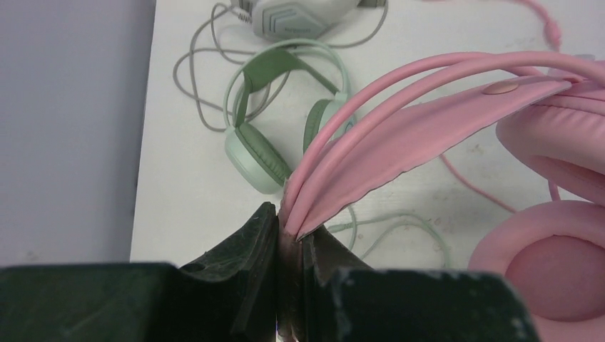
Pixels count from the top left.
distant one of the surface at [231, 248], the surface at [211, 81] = the surface at [211, 81]
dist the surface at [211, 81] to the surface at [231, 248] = 481 millimeters
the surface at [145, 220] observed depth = 499 millimeters
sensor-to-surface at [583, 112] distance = 115 millimeters
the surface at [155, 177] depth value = 510 millimeters
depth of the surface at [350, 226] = 417 millimeters
